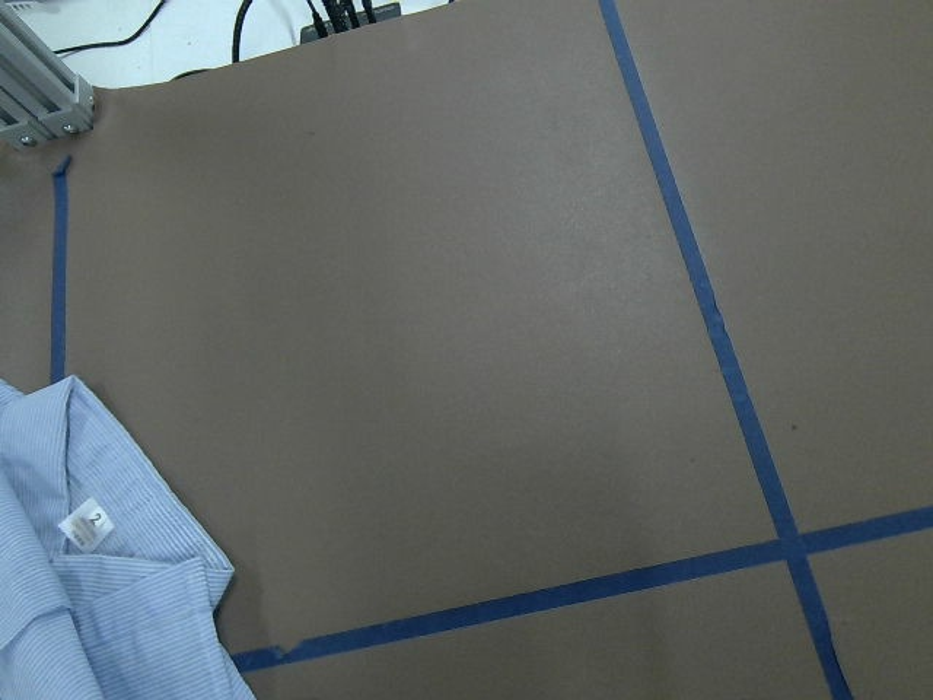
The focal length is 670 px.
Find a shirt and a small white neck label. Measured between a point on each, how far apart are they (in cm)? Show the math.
Shirt: pixel (111, 620), depth ≈ 36.3 cm
Small white neck label: pixel (89, 524), depth ≈ 38.9 cm
Difference across the image ≈ 5.2 cm
Depth difference = 38.9 − 36.3 = 2.6 cm
Distance = √(difference across the image² + depth difference²) = √(5.2² + 2.6²) = 5.8 cm
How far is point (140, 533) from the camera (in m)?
0.381
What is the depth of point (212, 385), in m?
0.410
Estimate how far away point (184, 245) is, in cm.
44.5
